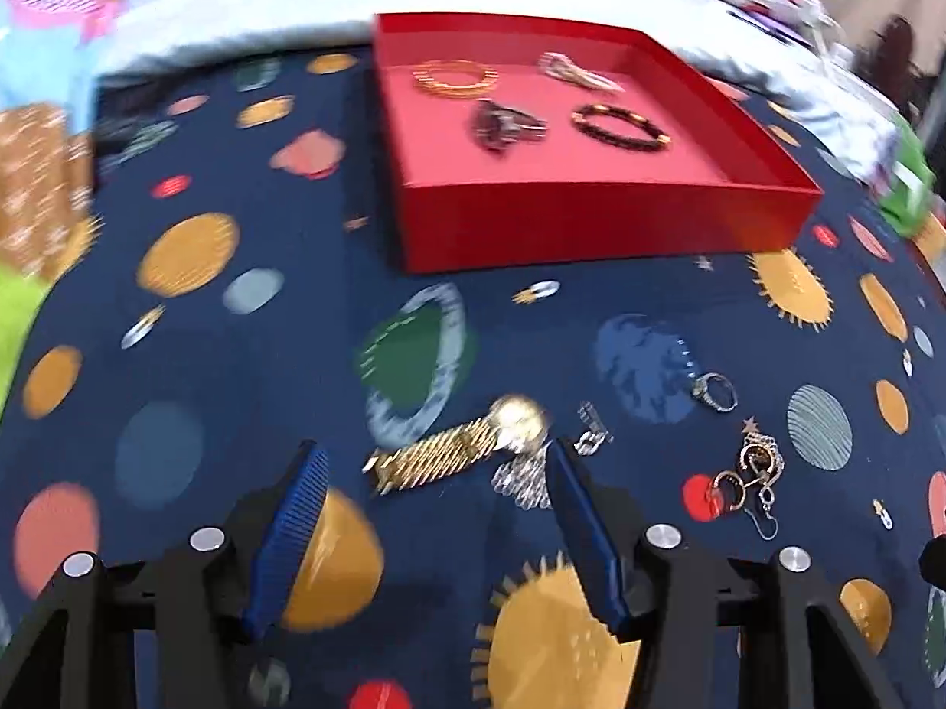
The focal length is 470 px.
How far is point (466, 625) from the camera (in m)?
0.126
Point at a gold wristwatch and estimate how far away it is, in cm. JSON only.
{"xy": [516, 424], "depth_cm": 16.3}
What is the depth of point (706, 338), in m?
0.196
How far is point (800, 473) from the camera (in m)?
0.155
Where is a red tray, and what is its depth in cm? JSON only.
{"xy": [567, 196], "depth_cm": 17.9}
